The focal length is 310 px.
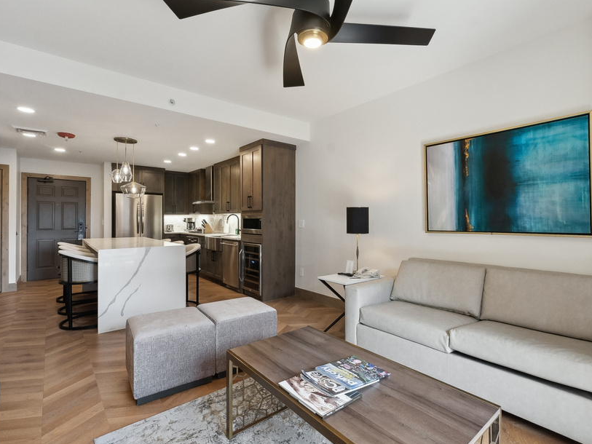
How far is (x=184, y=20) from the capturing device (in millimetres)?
2240

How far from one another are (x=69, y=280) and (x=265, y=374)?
9.97 feet

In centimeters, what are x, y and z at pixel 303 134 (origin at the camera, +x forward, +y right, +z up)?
(463, 12, 131)

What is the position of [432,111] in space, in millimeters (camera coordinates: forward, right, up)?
(3138, 1401, 1135)

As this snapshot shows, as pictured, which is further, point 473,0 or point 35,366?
point 35,366

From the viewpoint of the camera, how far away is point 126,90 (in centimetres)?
310

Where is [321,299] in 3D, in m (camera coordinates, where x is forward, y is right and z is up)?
(4.42, 0.37, -1.09)

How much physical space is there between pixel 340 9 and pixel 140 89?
2.34m

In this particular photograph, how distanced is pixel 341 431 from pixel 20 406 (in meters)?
2.18

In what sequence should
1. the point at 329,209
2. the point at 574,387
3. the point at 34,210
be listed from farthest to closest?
the point at 34,210 > the point at 329,209 > the point at 574,387

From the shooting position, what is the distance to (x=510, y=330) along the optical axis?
205cm

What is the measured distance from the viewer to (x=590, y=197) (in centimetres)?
217

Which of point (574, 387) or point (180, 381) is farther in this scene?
point (180, 381)

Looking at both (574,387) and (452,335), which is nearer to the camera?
(574,387)

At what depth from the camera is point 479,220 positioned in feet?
9.12

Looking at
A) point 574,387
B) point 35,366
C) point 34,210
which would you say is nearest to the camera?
point 574,387

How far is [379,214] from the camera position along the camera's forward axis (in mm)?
3677

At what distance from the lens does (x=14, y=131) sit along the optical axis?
4.29 meters

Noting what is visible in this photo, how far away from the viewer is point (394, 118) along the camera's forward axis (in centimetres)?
350

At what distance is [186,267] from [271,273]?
1.22 m

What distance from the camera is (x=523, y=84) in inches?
98.8

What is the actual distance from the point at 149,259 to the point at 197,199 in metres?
3.91

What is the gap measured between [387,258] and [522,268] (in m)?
1.38
